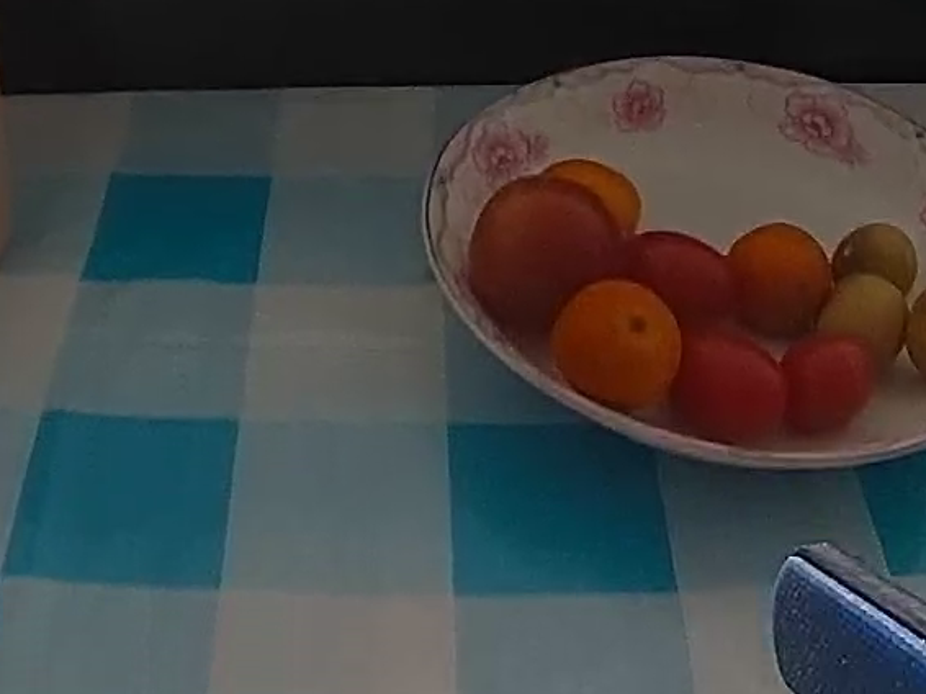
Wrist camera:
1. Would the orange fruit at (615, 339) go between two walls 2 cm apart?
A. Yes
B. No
B
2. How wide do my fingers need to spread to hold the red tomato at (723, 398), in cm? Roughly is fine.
3 cm
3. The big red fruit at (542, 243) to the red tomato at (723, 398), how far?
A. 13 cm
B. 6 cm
B
